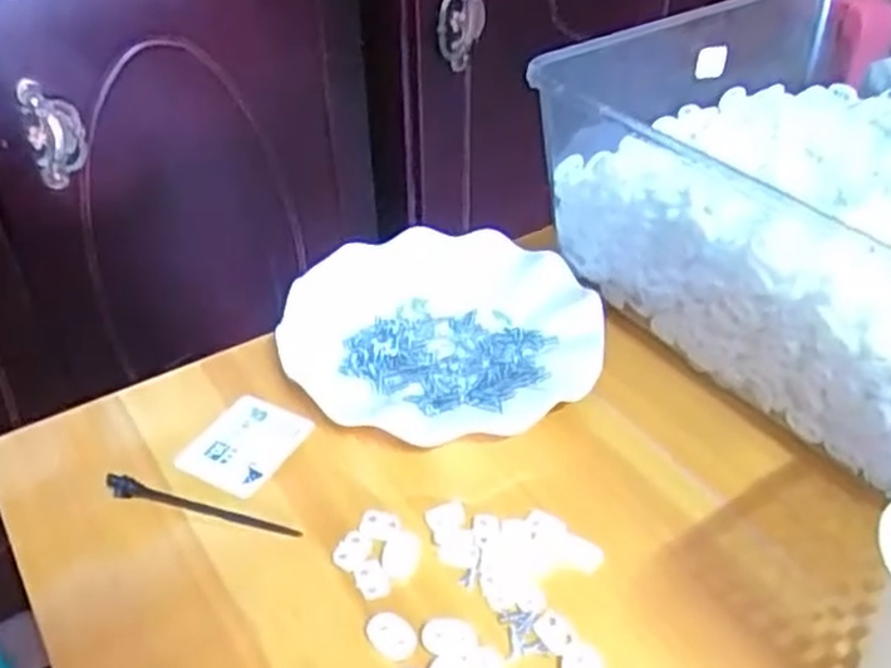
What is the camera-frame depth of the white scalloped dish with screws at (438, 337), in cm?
50.7
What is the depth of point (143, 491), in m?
0.414
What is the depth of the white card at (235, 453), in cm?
45.8
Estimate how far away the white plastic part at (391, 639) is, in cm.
36.5
